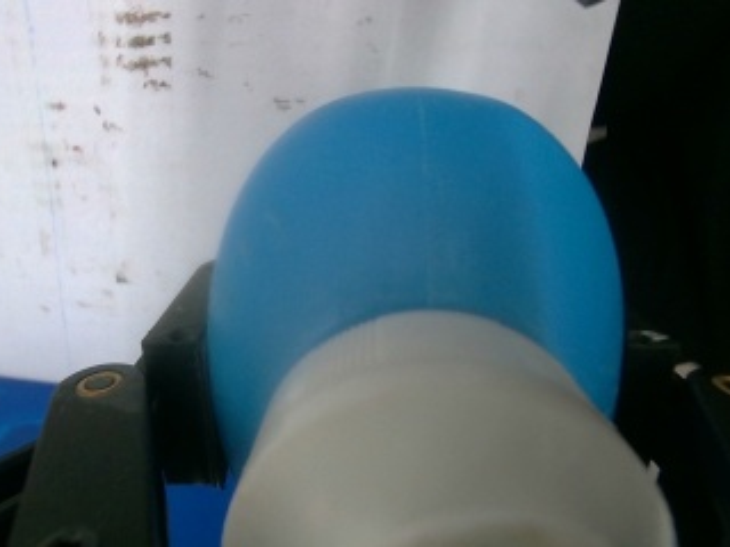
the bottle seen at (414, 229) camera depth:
0.08 metres
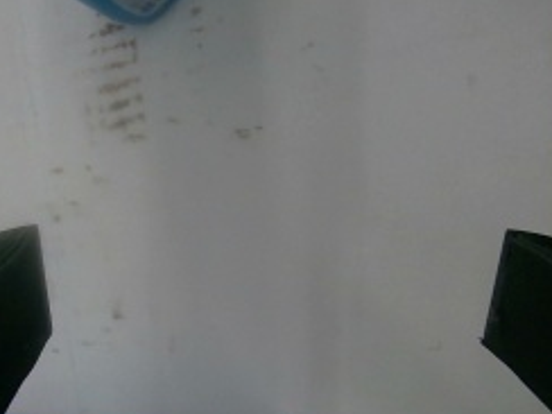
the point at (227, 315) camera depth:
0.30 metres
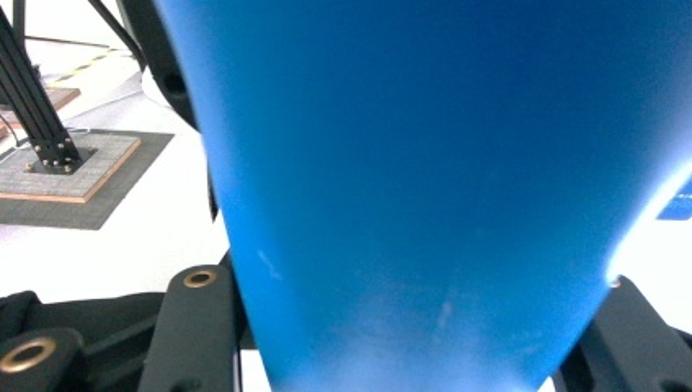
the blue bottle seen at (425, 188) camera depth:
0.04 metres
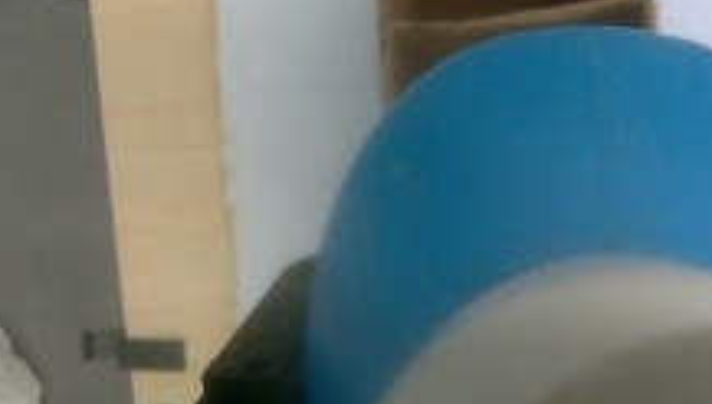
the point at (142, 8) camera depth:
0.49 metres
